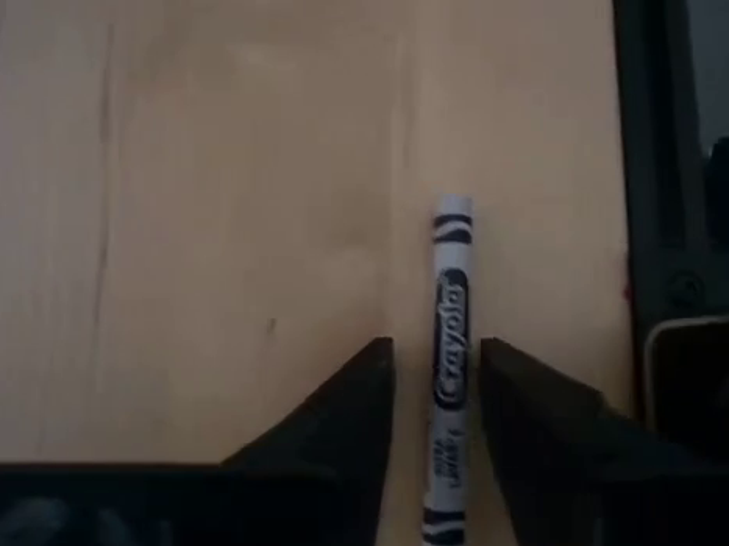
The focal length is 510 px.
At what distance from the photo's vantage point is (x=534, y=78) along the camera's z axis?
0.10 meters

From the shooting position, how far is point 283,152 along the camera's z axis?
97 millimetres

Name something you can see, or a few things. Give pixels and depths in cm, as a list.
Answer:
- white crayon [448, 368]: 8.8 cm

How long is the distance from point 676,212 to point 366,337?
6.3 cm

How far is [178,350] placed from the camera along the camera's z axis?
0.09m

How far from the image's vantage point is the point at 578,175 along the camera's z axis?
0.311 feet

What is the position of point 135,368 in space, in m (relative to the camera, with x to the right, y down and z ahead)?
(-0.040, 0.017, 0.091)

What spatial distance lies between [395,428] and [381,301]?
22mm

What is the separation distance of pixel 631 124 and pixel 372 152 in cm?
5.1

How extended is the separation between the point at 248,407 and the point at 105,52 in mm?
73

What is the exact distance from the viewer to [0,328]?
9.3cm

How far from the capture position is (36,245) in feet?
0.31

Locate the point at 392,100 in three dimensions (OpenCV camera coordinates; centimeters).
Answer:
(0.6, -3.3, 9.8)

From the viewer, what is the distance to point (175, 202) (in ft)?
0.31

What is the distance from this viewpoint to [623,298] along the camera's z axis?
3.57 inches
